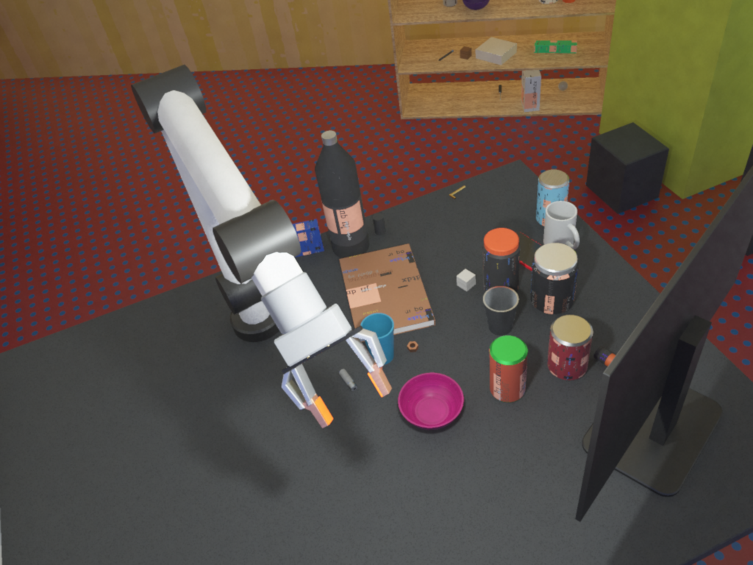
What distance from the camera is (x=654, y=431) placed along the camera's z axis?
1.165 meters

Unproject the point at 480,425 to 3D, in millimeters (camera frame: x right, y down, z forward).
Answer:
(189, 260, 1255)

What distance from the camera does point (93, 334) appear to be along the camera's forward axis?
5.028 feet

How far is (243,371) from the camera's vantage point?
1.408 m

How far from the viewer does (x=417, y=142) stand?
306.0 centimetres

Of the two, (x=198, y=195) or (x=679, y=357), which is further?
(x=198, y=195)

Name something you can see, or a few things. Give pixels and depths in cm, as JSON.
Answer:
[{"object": "mug", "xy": [561, 227], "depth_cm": 148.5}, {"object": "battery", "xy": [348, 379], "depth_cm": 134.4}]

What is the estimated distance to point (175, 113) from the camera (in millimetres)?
1095

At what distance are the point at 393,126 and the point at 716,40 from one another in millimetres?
1411

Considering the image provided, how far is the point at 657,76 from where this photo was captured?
2477 millimetres

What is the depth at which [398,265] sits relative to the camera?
1.541 meters

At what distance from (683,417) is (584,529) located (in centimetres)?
27.8

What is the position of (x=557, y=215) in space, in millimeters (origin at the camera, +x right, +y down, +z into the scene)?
(403, -150, 1542)

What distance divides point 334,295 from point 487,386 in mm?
407

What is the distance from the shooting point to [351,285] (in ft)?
4.973

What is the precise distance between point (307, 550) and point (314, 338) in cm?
40.2

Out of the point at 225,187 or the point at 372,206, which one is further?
the point at 372,206

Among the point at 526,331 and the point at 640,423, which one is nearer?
the point at 640,423
